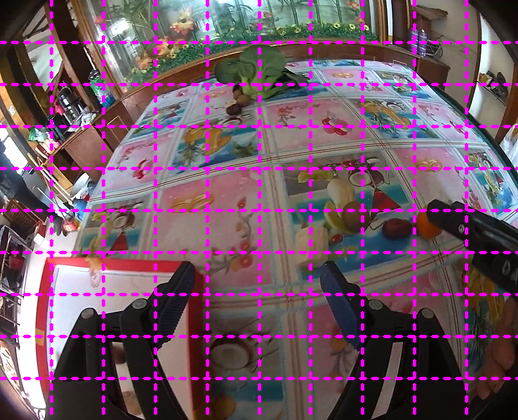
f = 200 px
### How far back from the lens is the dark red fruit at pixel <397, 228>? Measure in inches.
5.4

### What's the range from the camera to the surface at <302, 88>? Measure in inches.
12.2

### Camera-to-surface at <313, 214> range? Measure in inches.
6.5

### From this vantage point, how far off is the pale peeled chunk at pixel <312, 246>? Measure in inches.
5.0

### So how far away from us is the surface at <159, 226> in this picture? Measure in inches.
7.5

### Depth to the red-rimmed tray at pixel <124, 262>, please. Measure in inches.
5.4

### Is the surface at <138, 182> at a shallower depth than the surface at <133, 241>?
No

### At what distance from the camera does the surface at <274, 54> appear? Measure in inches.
9.9

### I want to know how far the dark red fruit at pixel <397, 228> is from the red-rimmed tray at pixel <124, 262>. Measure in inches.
9.1

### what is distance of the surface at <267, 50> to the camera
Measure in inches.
9.8

